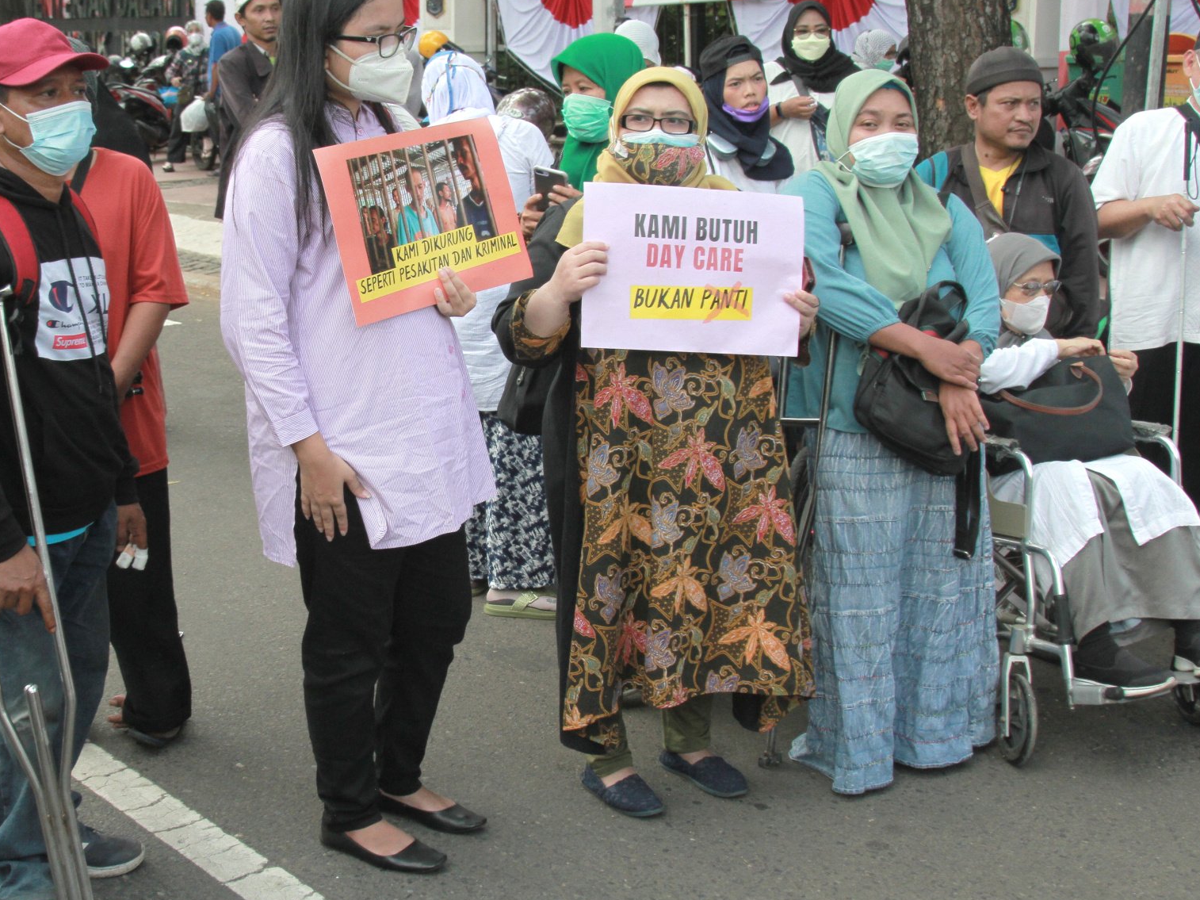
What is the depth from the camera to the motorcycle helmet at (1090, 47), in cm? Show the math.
Edge pixels: (1093, 18), (1093, 70)
Real span parallel to the image plane ~ 30.3 cm
Span in the image = 70 - 18 = 52 px
Focal length ~ 1500 px
Distance from the camera = focal length * real span / span in the image = 1500 * 30.3 / 52 = 874.0 cm
